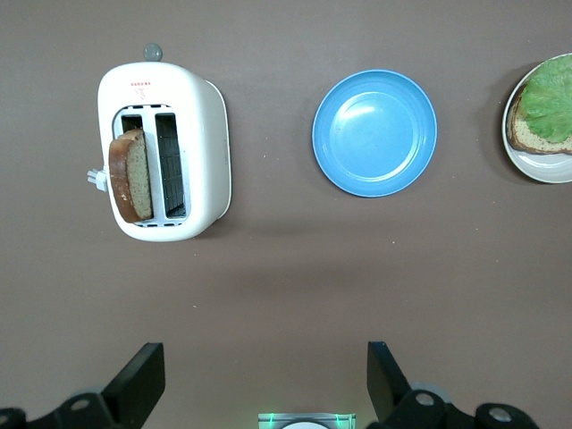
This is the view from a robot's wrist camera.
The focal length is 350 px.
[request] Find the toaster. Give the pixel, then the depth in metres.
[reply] <201, 144>, 0.43 m
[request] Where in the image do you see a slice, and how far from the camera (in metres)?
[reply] <130, 174>, 0.39 m
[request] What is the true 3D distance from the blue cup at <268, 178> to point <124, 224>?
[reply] Blue cup not visible.
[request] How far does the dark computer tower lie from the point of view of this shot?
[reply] No dark computer tower in view.
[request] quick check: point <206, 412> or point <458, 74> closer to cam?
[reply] Point <458, 74>.
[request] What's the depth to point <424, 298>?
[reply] 0.63 m.
